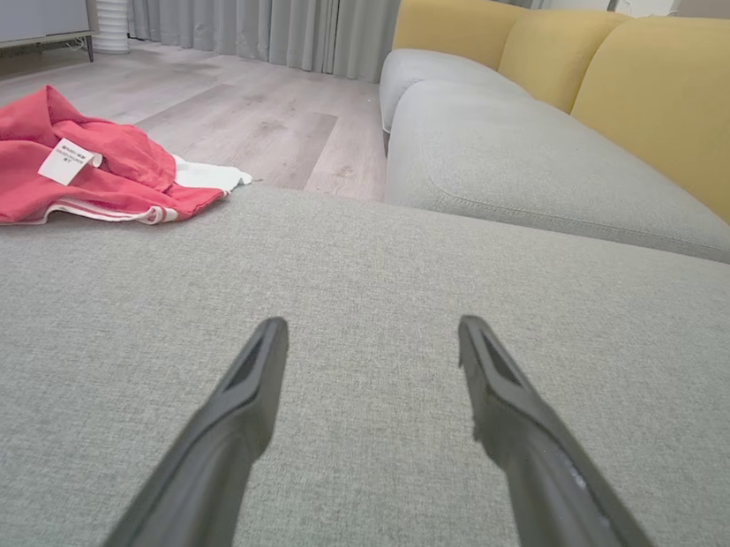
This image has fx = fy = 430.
Need to know if the surface at (388,270) is further from the camera than the surface at (423,540).
Answer: Yes.
Need to know if the surface at (635,47) is further from the camera than the crumpled garment seen at (35,167).
Answer: Yes.
Need to know if the surface at (9,487) is further from the camera than the surface at (462,51).
Answer: No.
Need to know if the surface at (383,211) is further from the camera than the surface at (118,468).
Answer: Yes.
How far is the crumpled garment seen at (35,167) to the surface at (383,211)? Report lengths in mm. Use a full sentence.
Answer: The Euclidean distance from the crumpled garment seen at (35,167) to the surface at (383,211) measures 286 millimeters.
What's the as-the-crow-flies distance from the surface at (9,487) to the surface at (423,540)? Report lengths in mm. Use a full sentence.
Answer: distance from the surface at (9,487) to the surface at (423,540) is roughly 162 millimeters
Estimate how far the surface at (388,270) lies from the surface at (635,47) in the physical scene. Report lengths in mm. Use a full sentence.
Answer: The actual distance between the surface at (635,47) and the surface at (388,270) is close to 1350 millimeters.
